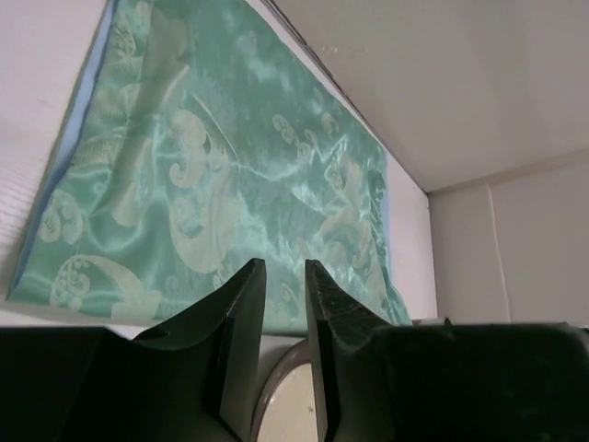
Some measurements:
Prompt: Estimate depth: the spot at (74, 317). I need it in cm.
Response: 22.4 centimetres

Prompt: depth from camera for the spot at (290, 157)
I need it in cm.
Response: 42.8 centimetres

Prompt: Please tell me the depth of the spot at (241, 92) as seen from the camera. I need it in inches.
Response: 15.2 inches

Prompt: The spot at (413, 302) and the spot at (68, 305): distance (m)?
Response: 0.650 metres

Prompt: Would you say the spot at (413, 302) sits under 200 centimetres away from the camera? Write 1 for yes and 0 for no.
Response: 1

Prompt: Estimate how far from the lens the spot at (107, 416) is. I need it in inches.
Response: 1.4 inches

